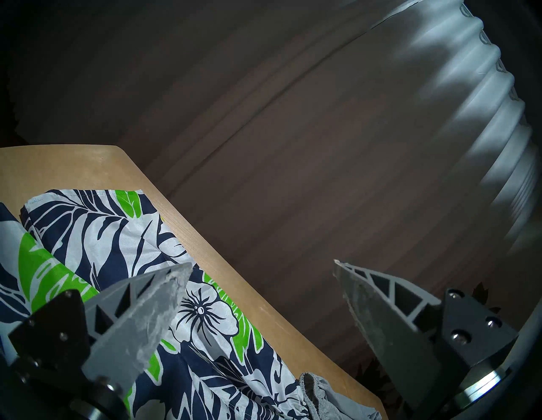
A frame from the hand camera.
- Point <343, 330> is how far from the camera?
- About 115.1 centimeters.
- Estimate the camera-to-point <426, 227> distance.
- About 102.0 centimeters.
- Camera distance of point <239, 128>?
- About 88.9 centimeters.
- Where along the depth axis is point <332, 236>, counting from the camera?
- About 102.1 centimeters.
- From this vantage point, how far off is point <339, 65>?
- About 84.9 centimeters.
